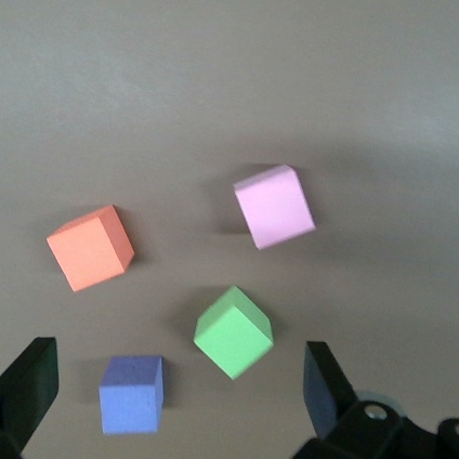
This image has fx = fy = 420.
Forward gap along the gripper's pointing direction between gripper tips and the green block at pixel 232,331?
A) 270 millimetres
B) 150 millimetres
A
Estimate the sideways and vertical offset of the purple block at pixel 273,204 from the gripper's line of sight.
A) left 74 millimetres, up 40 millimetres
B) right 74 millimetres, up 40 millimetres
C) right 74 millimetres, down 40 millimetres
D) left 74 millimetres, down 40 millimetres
B
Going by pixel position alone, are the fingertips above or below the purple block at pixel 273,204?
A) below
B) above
A
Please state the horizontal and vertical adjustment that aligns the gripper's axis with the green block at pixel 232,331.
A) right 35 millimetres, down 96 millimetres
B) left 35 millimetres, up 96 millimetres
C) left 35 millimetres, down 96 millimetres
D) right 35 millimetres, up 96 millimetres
A
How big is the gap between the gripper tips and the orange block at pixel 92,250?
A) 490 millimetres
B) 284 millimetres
B
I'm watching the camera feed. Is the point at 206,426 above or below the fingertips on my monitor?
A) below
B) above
A
